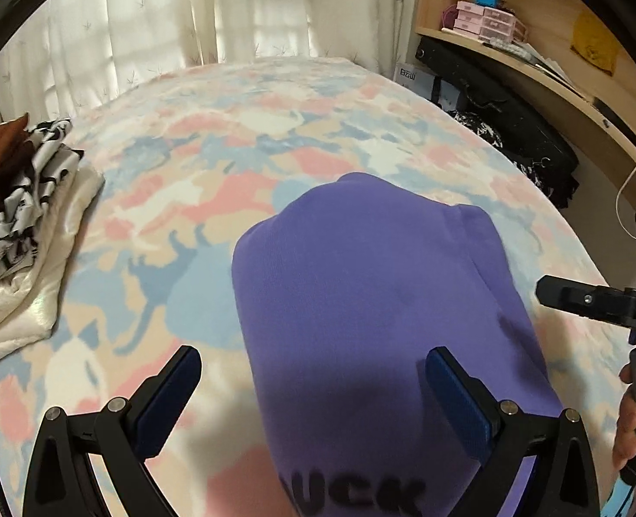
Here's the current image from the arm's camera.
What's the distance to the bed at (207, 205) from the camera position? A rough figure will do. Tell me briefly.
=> Looks like 0.30 m.
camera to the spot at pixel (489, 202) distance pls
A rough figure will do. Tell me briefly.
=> Estimated at 0.35 m.
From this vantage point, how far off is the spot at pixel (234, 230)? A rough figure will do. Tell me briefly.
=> About 0.28 m.
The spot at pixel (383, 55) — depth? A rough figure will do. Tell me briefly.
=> Roughly 0.88 m.
